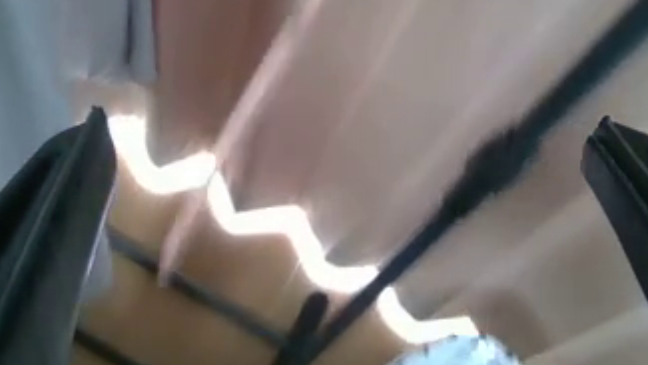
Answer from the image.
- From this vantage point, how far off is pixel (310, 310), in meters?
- 1.15 m
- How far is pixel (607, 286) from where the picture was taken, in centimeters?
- 85 cm
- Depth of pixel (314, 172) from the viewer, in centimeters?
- 96 cm
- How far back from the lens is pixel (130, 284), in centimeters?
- 108 cm
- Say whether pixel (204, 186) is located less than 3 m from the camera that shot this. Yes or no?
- Yes
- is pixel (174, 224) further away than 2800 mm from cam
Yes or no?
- No
